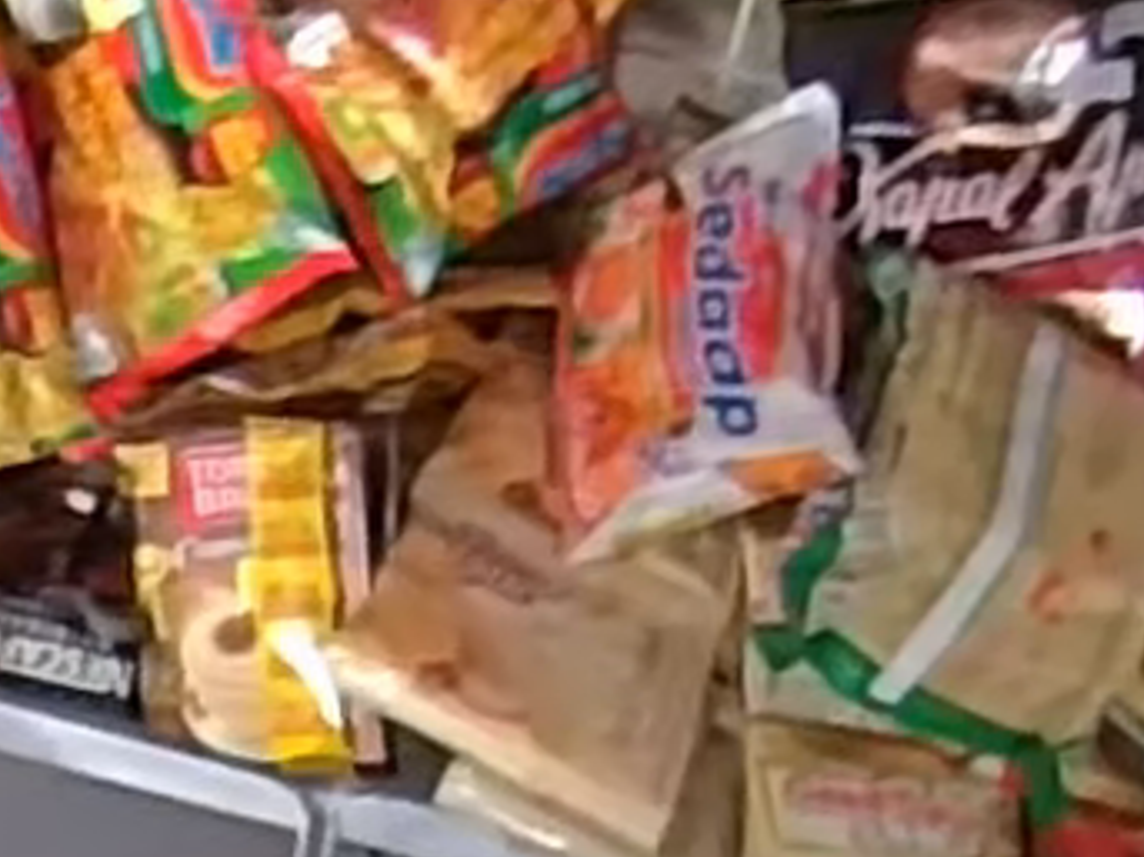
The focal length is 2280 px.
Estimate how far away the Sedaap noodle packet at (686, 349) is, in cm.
75.5
